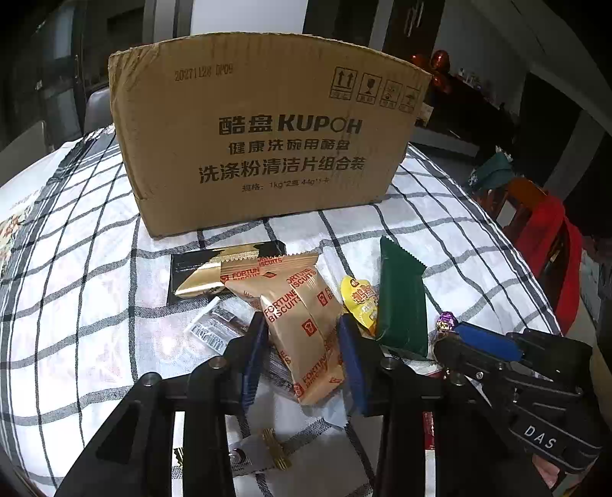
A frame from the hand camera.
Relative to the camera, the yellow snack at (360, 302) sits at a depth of 14.2 centimeters.
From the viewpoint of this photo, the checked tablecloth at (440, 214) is 25.7 centimeters away.
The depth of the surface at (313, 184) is 18.8 centimeters.
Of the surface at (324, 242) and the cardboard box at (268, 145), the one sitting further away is the surface at (324, 242).
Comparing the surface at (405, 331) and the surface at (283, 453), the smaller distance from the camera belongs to the surface at (283, 453).
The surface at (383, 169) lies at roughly 19.9 centimeters from the camera.
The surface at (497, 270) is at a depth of 21.1 centimeters.
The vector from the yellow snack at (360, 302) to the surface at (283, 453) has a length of 10.1 centimeters.
